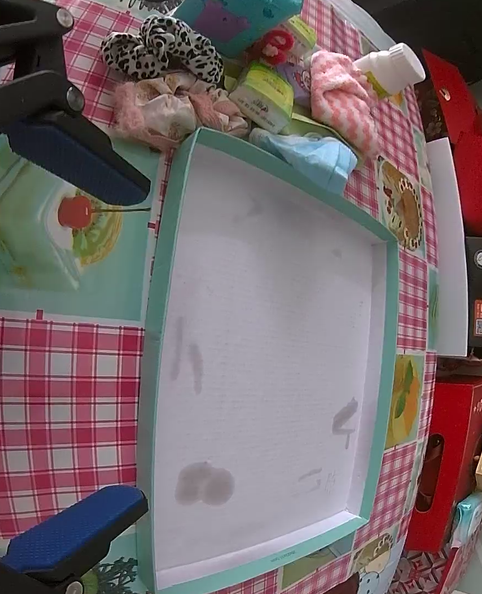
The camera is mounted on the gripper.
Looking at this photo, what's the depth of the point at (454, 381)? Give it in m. 0.48 m.
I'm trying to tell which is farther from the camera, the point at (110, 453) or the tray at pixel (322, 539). The tray at pixel (322, 539).
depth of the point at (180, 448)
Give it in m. 0.19 m.
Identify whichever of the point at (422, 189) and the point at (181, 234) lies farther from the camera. The point at (422, 189).
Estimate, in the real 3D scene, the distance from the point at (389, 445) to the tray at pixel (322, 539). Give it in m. 0.16 m.
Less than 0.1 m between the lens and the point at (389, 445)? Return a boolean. False
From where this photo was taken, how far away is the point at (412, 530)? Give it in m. 0.45 m.
